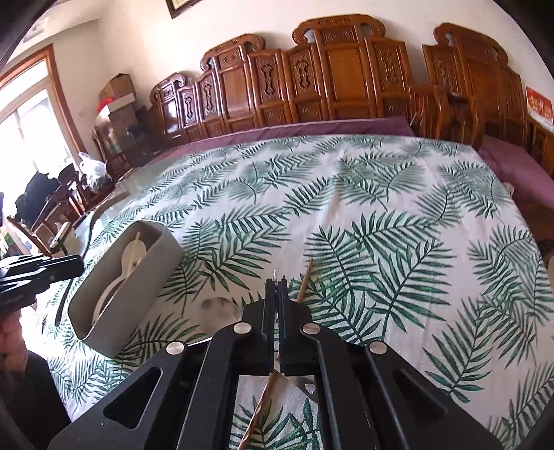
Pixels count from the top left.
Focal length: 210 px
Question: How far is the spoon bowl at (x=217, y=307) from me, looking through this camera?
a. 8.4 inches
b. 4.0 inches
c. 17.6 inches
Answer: a

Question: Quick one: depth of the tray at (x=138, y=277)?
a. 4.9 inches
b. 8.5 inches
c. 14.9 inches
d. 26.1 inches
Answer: b

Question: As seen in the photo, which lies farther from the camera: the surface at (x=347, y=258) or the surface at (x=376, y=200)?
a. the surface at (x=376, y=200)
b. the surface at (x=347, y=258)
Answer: a

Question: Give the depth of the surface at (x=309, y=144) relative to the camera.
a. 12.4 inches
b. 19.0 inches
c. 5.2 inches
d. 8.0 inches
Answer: b

